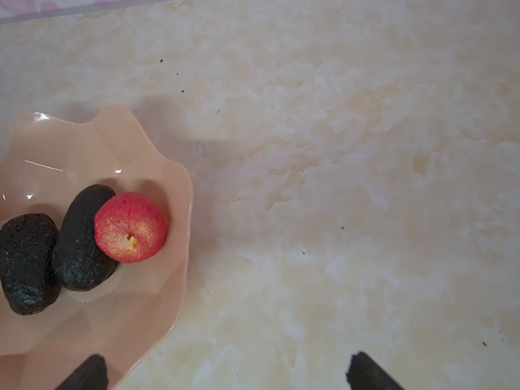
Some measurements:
Question: Which side of the avocado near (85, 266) is its near side to the gripper, left or right, as the camera sees it?
Answer: right

Question: For 'the gripper does not have the red apple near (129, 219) on its ___ side' to be accurate in the camera view, which word goes in the blank, left or right?
Answer: right

Question: Which side of the avocado is its near side to the gripper, right or left, as the camera sees it?
Answer: right

Question: Which way should the camera turn, right or left, for the red apple to still be visible after whatever is at the centre of the current view has left the frame?
Answer: left

